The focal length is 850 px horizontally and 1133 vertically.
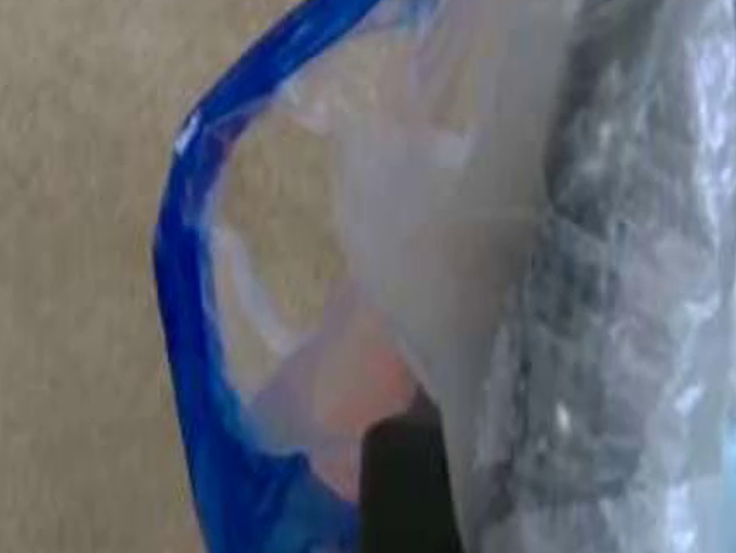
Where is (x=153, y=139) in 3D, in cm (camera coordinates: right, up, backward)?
(-12.1, 5.7, -49.4)

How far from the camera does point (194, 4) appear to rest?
521 mm

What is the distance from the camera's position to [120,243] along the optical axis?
0.475 meters

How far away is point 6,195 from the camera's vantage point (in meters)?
0.466

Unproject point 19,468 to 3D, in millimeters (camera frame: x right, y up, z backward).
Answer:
(-178, -75, -435)

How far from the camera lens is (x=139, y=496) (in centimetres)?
44.6

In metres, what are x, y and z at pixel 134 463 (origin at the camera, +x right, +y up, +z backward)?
(-0.124, -0.075, -0.450)

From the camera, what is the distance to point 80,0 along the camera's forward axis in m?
0.501

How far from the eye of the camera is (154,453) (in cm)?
45.3

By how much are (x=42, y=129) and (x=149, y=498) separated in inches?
6.43

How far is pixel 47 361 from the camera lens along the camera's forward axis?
1.478 ft

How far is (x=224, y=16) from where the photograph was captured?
0.525 metres

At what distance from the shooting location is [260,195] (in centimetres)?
50.6
